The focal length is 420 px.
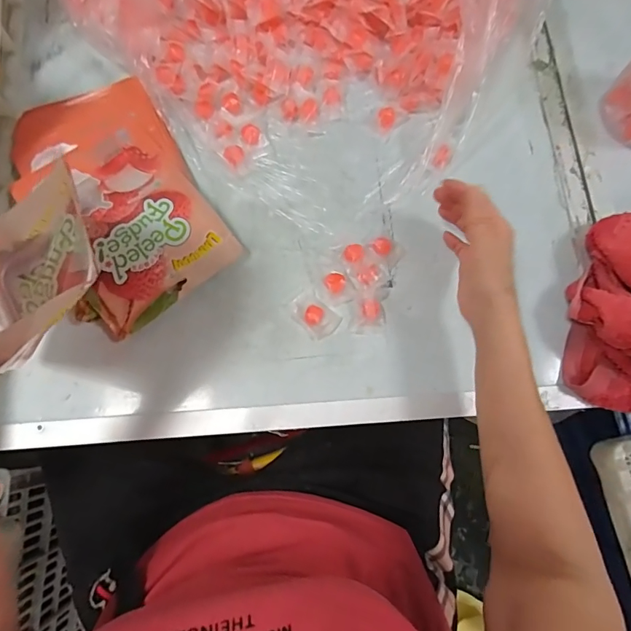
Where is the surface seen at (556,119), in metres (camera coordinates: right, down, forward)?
(0.293, -0.238, 0.506)

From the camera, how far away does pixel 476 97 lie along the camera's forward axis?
479 millimetres

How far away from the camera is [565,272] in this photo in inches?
18.20

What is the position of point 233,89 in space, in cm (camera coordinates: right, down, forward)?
(-9.7, -26.8, 49.3)

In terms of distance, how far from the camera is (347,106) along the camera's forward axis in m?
0.508

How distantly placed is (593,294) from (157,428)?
0.456 m

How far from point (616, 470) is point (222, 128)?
0.678m

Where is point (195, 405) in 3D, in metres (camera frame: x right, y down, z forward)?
(-0.122, 0.092, 0.423)

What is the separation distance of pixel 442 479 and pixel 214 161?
0.463 meters

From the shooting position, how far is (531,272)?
0.469 meters

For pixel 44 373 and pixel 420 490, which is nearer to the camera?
pixel 44 373

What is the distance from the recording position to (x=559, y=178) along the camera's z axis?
0.488 meters

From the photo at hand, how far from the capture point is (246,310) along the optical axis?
1.450 ft

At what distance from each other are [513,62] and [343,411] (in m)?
0.458

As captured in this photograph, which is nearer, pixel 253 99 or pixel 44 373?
pixel 44 373

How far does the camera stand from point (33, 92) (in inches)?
19.90

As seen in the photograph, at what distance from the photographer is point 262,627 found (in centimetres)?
23.4

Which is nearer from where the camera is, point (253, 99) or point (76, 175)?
point (76, 175)

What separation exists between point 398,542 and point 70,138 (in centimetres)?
54.9

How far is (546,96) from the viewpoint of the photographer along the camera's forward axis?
51.3cm

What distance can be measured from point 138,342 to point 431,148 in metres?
0.383
